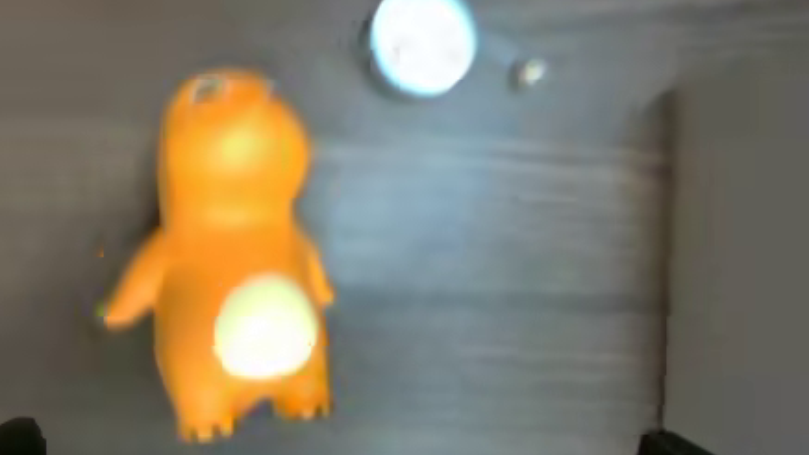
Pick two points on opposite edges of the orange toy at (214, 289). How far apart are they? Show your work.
Physical span ≈ 12.7 cm
Opposite edges: (181, 84), (236, 426)
Apparent span = sqrt((236 - 181)^2 + (426 - 84)^2) = 346 px
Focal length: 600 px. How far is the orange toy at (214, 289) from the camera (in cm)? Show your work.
Distance from the camera = focal length * physical span / apparent span = 600 * 12.7 / 346 = 22.0 cm
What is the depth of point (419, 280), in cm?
28.7
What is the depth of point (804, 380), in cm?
21.2
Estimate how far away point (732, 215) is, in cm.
25.3
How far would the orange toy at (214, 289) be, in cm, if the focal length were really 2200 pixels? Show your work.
Distance from the camera = focal length * physical span / apparent span = 2200 * 12.7 / 346 = 80.8 cm
